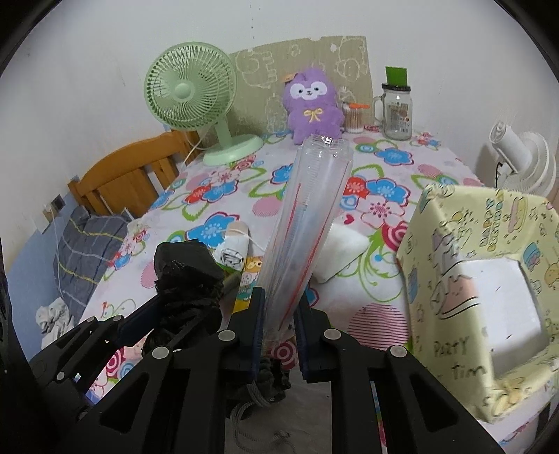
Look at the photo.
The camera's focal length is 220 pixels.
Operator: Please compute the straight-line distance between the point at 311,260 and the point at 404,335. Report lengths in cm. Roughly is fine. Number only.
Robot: 14
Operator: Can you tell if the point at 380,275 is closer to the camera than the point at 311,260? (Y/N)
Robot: N
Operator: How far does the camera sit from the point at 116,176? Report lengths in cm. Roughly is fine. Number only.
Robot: 73
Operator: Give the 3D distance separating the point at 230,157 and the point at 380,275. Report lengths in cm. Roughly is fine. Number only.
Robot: 44
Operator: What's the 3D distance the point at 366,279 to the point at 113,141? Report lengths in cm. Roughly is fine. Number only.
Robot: 99
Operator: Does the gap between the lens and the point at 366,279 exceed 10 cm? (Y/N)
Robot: Y
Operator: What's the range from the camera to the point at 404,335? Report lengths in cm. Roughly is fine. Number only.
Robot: 15
